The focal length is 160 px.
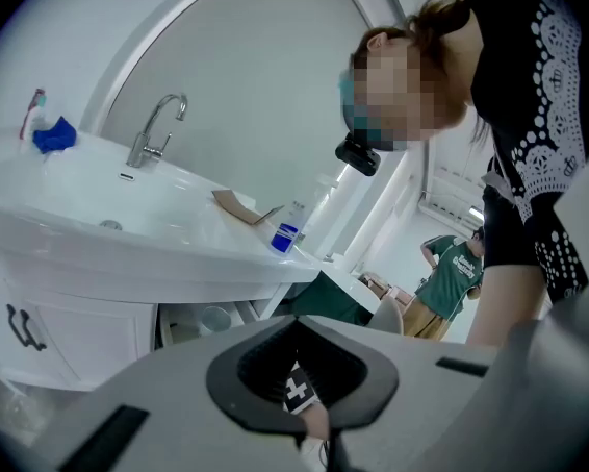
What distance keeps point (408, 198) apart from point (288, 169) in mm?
2679

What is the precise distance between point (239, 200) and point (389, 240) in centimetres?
310.0

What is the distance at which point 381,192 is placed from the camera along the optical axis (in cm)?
207.5

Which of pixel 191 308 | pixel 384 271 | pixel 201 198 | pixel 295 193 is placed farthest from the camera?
pixel 384 271

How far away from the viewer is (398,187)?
2.037m

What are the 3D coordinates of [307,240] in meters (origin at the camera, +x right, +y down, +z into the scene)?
(0.123, 0.039, 1.485)

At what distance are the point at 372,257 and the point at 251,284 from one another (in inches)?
113.88

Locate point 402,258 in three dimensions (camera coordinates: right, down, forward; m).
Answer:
(2.479, 0.517, 3.177)

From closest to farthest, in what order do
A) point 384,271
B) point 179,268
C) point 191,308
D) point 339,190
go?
point 179,268, point 191,308, point 339,190, point 384,271

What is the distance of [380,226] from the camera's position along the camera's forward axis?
2.171 m

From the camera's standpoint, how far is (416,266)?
3.008 metres

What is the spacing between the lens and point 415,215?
3.189 meters

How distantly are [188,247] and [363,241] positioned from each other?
2.291 m

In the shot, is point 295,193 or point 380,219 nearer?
point 295,193

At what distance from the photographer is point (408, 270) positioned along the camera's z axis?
10.076 feet

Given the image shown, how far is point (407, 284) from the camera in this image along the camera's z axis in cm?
302.8

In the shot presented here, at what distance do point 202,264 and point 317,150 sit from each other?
1.145 m

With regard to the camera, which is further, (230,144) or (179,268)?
(230,144)

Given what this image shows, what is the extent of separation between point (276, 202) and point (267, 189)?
13.2 cm

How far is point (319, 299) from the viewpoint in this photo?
95.4 cm

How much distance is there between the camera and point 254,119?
2.331ft

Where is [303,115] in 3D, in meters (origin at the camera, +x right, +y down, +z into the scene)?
(0.055, -0.761, 0.851)

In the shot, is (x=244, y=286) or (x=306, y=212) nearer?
(x=244, y=286)
